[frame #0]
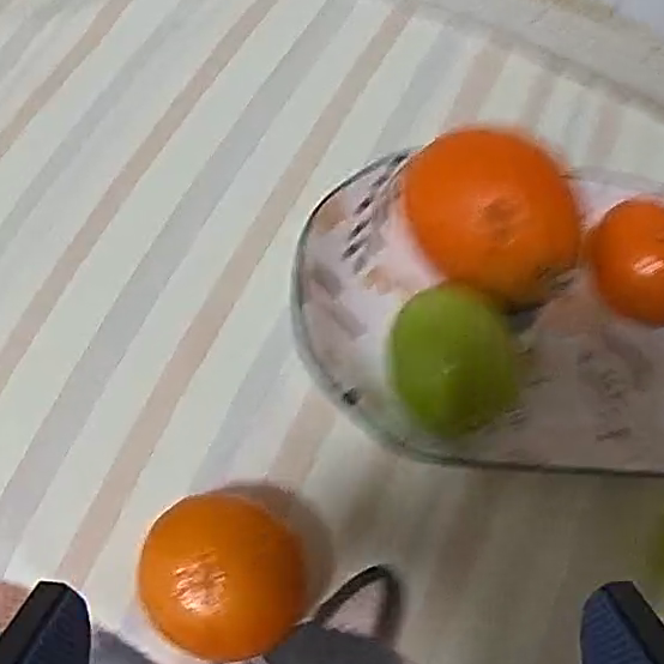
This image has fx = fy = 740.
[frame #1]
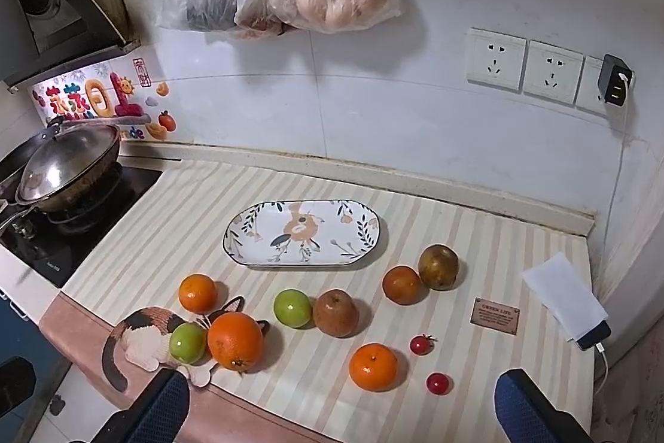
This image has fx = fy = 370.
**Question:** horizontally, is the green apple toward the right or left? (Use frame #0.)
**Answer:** right

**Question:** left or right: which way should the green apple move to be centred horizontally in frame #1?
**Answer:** right

